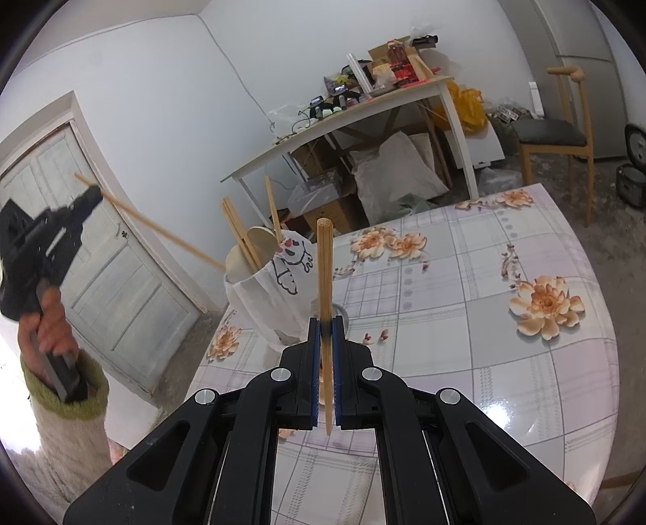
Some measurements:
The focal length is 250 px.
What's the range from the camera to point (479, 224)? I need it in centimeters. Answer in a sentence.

In this image, the depth of point (479, 224) is roughly 38.7 centimeters.

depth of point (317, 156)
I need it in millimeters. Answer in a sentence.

Point (317, 156) has a depth from the camera of 1747 millimeters.

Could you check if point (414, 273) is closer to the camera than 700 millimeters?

Yes

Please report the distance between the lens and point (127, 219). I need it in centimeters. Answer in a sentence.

From where the picture was taken, point (127, 219) is about 125.4 centimeters away.

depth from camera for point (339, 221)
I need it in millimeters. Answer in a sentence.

The distance between the lens and point (339, 221) is 1396 millimeters.

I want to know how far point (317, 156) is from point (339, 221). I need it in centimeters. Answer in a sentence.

The distance of point (317, 156) from point (339, 221) is about 68.4 centimeters.

